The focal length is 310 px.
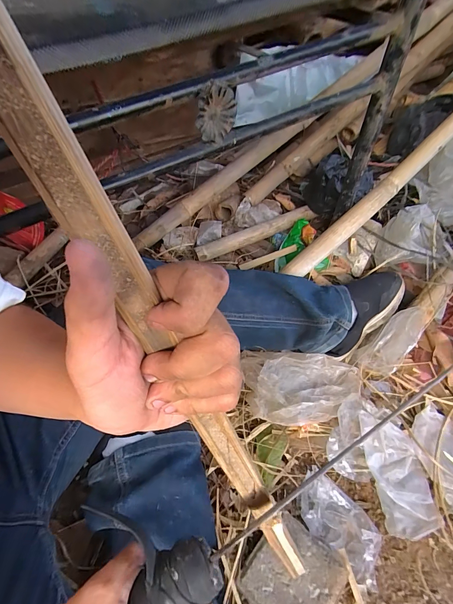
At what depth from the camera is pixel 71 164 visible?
9.9 cm

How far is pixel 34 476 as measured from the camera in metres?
0.368

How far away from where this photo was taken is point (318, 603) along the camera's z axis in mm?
340

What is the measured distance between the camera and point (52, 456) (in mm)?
388

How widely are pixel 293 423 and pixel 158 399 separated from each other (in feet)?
1.312

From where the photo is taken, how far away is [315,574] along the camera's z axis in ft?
1.175

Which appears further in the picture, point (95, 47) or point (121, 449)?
point (121, 449)

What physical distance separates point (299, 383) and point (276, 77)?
1.006 metres

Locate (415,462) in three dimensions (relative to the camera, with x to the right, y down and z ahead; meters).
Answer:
(0.303, 0.258, 0.493)

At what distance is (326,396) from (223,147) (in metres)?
0.425

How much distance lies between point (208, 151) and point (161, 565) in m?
0.419

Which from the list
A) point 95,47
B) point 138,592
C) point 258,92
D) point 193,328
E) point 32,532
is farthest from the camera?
point 258,92

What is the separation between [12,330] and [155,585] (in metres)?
0.213

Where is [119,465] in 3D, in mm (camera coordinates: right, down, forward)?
(-151, 231, 435)

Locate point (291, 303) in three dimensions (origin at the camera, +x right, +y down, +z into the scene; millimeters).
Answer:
(123, 4, 583)

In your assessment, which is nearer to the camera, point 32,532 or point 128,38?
point 128,38

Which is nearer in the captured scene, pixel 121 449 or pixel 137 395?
pixel 137 395

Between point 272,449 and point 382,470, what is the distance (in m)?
0.173

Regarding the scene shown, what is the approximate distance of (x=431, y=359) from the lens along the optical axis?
2.040 ft

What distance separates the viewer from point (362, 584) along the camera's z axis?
0.388 metres

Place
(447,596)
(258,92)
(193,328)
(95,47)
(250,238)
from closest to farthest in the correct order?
(193,328), (95,47), (447,596), (250,238), (258,92)

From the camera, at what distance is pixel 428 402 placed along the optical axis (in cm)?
55.5

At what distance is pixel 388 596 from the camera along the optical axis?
15.61 inches
